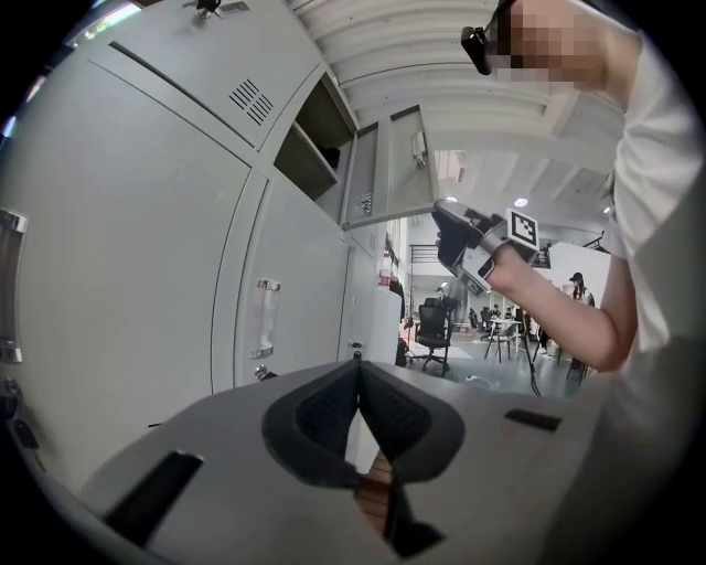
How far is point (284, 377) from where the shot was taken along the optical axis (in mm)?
78

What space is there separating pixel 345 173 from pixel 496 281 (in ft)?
1.677

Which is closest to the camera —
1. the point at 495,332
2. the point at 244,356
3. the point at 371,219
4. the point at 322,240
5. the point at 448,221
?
the point at 244,356

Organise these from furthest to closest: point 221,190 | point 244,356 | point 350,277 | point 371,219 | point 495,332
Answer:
1. point 495,332
2. point 350,277
3. point 371,219
4. point 244,356
5. point 221,190

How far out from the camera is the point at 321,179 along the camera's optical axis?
0.488 meters

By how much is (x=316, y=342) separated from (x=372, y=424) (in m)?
0.277

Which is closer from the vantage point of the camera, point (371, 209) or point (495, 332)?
point (371, 209)

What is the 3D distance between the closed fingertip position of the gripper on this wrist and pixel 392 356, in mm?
1080

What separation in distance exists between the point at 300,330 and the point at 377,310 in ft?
1.732

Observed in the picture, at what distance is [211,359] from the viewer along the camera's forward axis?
0.484ft

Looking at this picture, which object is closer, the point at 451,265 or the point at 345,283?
the point at 451,265

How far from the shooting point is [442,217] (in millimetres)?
284

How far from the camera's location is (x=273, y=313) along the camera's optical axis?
0.775 feet

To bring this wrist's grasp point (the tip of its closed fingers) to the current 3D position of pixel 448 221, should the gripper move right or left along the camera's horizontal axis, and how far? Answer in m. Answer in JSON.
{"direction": "right", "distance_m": 0.167}

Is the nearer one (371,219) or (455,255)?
(455,255)

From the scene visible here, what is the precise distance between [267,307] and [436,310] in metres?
2.858

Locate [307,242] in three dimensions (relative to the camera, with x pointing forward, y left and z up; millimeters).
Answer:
(306, 90, 74)

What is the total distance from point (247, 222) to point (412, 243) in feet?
17.065

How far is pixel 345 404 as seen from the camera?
0.086 metres

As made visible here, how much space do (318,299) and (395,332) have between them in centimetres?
87.4

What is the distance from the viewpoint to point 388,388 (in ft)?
0.239

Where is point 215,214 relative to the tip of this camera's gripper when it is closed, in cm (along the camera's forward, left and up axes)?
(4.0, 16.6, 12.9)

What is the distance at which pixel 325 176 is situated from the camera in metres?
0.474

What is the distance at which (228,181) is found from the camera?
157mm

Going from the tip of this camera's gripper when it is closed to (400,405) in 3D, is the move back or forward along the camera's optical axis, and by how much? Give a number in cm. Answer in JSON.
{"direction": "back", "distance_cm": 4.6}

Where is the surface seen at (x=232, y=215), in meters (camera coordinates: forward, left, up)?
(0.169, 0.149, 0.080)

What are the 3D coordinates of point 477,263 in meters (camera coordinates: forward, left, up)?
(0.231, -0.195, 0.029)
